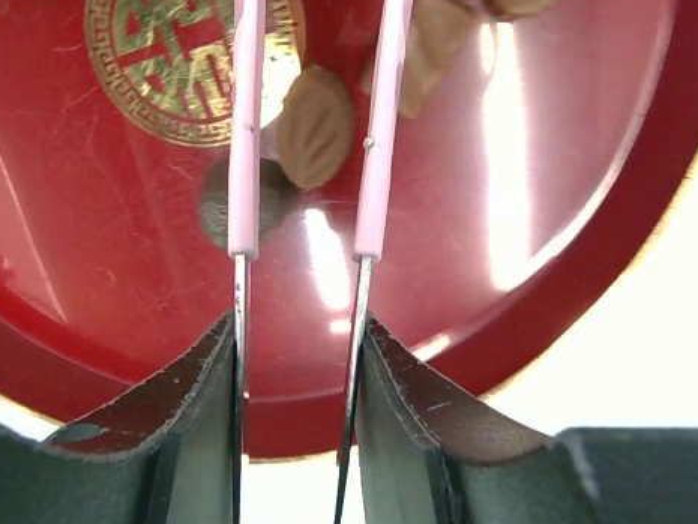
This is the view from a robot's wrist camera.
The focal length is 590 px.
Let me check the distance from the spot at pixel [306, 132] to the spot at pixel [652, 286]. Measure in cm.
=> 13.1
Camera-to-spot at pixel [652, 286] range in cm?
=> 21.0
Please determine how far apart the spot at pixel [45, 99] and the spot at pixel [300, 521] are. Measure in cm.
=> 20.4
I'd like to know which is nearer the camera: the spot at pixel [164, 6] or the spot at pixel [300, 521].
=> spot at pixel [164, 6]
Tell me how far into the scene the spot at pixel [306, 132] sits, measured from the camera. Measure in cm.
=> 17.3
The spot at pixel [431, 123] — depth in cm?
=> 18.7
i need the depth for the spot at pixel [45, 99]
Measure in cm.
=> 18.8
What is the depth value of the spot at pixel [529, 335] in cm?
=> 19.9
